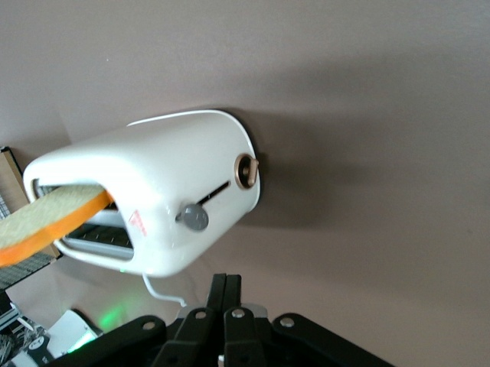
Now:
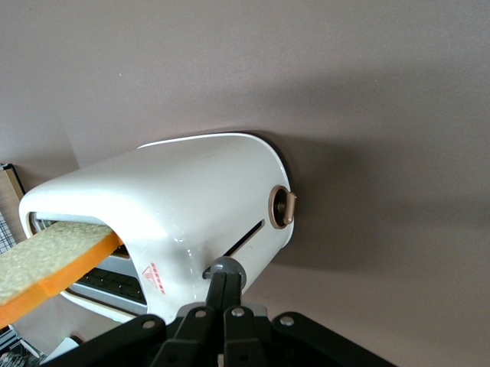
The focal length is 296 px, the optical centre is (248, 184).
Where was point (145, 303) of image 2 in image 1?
[132, 249]
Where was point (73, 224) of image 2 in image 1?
[71, 188]
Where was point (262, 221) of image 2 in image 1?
[229, 181]
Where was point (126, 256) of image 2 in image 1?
[116, 210]
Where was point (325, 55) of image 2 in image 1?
[279, 41]
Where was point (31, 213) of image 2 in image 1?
[34, 180]
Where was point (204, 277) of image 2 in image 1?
[177, 220]
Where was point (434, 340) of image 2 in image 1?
[377, 282]
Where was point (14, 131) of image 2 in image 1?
[10, 115]
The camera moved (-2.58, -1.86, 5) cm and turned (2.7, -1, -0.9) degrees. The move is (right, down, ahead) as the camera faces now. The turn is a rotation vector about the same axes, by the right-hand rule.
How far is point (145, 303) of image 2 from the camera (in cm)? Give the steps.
In image 1: (132, 249)
Lens distortion: small
Without the rotation = (132, 249) rotated by (-2.7, 1, 0.9) degrees = (136, 261)
Parallax in y = 261 - 303 = -42 px
Pixels from centre = 261 - 184 = 77 px
Depth = (focal length * move down - pixels from centre * move ahead) / parallax = (296 * (-1.86) - 77 * 5) / (-42) = (-550.56 - 385) / (-42) = -935.56 / (-42) = 22.3 cm
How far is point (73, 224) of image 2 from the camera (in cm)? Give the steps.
In image 1: (71, 188)
Lens distortion: small
Without the rotation = (71, 188) rotated by (-2.7, 1, 0.9) degrees = (78, 199)
Parallax in y = 199 - 224 = -25 px
Pixels from centre = 199 - 184 = 15 px
Depth = (focal length * move down - pixels from centre * move ahead) / parallax = (296 * (-1.86) - 15 * 5) / (-25) = (-550.56 - 75) / (-25) = -625.56 / (-25) = 25.0 cm
